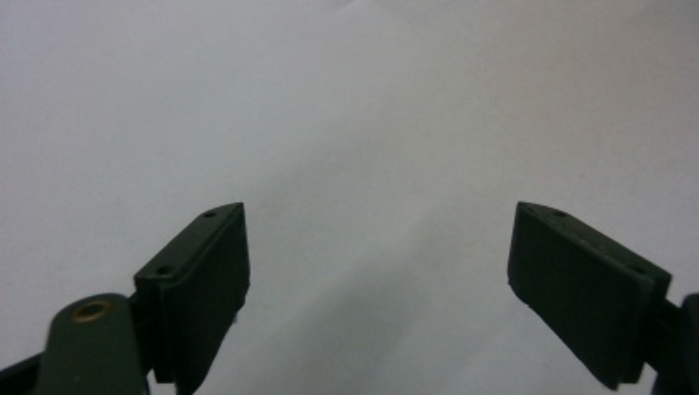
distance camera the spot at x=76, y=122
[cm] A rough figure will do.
19 centimeters
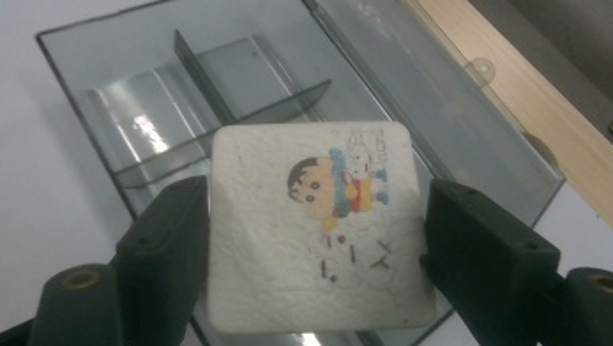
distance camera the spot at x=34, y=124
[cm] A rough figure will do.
18 centimeters
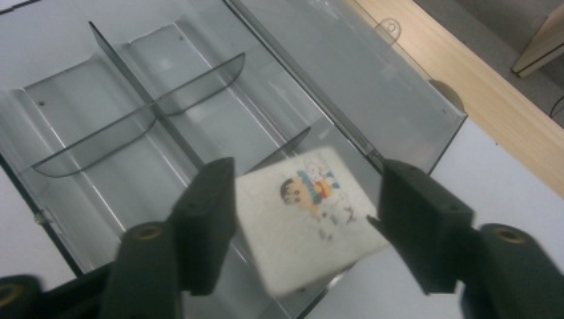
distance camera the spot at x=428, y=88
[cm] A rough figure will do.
22 centimeters
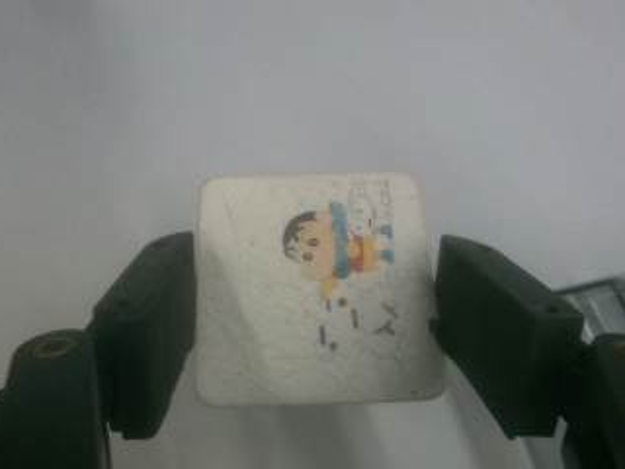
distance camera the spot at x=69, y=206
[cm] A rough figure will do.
15 centimeters
